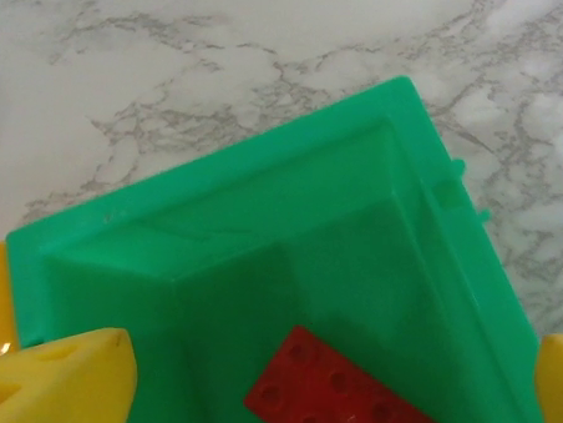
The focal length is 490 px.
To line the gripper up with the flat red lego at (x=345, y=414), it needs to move 3 mm to the right.
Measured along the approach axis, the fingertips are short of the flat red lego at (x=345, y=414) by 45 mm.
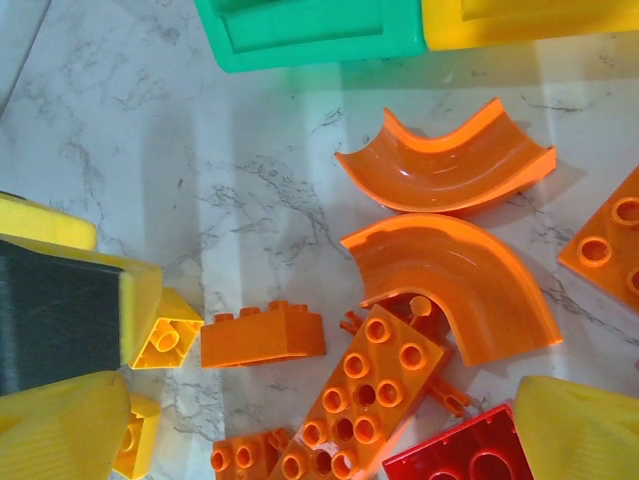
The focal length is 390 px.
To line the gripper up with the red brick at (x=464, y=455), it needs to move 46 mm to the right.
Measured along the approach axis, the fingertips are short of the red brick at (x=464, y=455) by 17 mm.
